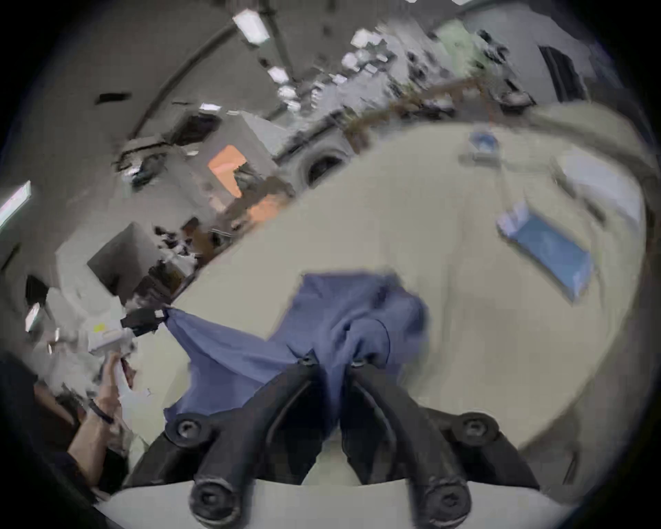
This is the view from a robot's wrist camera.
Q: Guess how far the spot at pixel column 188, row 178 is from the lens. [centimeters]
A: 471.1
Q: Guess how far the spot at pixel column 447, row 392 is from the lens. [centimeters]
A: 14.8
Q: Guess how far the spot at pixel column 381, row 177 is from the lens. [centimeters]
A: 59.0
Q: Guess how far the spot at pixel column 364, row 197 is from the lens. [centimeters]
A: 55.2
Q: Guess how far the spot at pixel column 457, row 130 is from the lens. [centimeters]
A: 54.9
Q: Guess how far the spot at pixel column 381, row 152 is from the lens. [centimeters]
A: 82.0
